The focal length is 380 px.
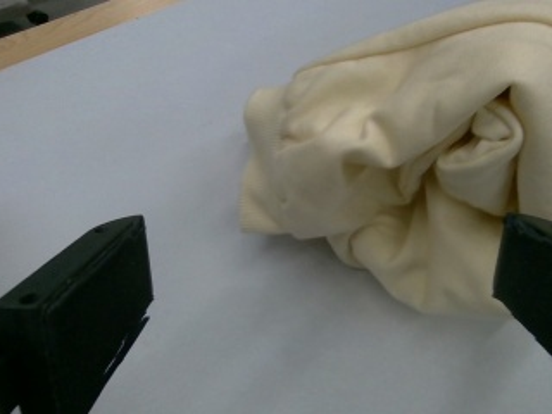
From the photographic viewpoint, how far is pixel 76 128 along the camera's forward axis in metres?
0.286

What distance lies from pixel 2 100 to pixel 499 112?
35.2 centimetres

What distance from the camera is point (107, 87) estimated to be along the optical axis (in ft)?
1.029

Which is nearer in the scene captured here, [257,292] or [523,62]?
[523,62]

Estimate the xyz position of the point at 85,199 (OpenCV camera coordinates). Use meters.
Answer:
(-0.125, -0.005, 0.248)

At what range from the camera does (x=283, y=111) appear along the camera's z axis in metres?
0.174

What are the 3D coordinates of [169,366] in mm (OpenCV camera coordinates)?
(-53, 80, 187)

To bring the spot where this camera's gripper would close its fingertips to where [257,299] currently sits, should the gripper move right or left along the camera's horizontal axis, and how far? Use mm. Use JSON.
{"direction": "left", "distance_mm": 22}

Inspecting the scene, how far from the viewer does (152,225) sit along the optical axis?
0.235 meters

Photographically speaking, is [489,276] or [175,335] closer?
[489,276]

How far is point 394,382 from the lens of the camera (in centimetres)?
18.0

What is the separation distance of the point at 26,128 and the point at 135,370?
21.0 centimetres

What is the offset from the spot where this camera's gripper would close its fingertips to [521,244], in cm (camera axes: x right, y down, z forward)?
(4.3, 0.1, -3.1)

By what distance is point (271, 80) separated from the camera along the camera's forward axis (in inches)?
12.41

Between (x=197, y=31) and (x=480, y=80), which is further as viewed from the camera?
(x=197, y=31)

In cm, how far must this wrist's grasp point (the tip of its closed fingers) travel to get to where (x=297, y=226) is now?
6.3

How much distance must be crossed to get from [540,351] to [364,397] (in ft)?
0.311

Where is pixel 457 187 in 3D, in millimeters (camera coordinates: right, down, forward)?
(64, -7, 129)

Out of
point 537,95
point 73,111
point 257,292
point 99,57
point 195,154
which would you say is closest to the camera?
point 537,95

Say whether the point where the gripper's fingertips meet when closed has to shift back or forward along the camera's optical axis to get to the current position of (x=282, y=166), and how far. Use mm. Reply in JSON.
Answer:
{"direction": "forward", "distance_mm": 47}

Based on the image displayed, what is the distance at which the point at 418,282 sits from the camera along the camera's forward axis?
168 mm

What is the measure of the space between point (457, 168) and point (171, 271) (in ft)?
0.529

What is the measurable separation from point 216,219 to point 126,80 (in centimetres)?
16.7

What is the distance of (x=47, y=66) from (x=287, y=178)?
0.290 metres

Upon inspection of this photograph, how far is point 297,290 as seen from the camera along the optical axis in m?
0.208

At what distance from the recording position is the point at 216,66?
12.90 inches

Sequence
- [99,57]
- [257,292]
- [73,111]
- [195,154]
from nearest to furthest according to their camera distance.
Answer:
[257,292]
[195,154]
[73,111]
[99,57]
